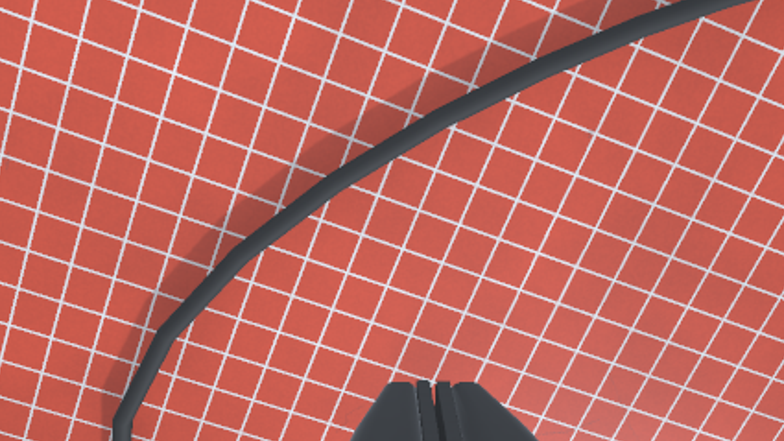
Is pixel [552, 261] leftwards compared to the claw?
No
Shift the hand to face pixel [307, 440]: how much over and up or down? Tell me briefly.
Move the gripper 2.4 cm to the left and 5.4 cm down.
